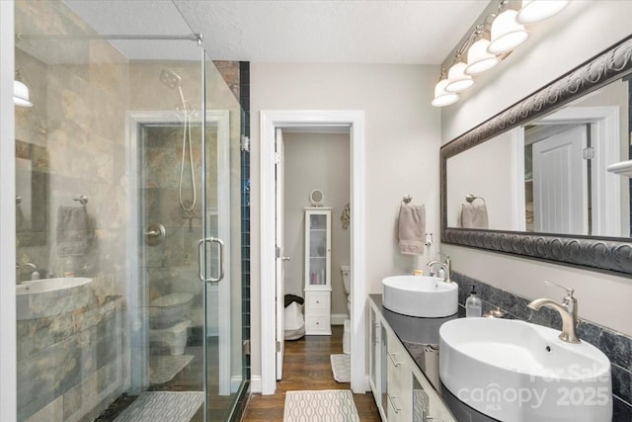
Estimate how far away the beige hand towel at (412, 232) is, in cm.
201.6
